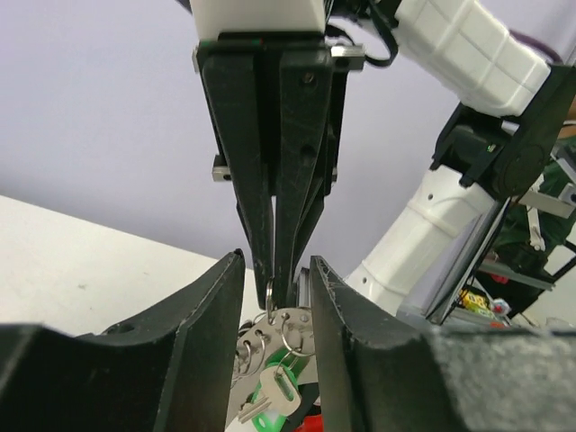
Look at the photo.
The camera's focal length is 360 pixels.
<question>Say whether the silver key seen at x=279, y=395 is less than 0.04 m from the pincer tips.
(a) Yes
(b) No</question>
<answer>(b) No</answer>
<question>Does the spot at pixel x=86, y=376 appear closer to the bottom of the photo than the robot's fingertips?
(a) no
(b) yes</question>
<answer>(b) yes</answer>
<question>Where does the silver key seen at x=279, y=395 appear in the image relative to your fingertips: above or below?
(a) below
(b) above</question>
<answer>(a) below</answer>
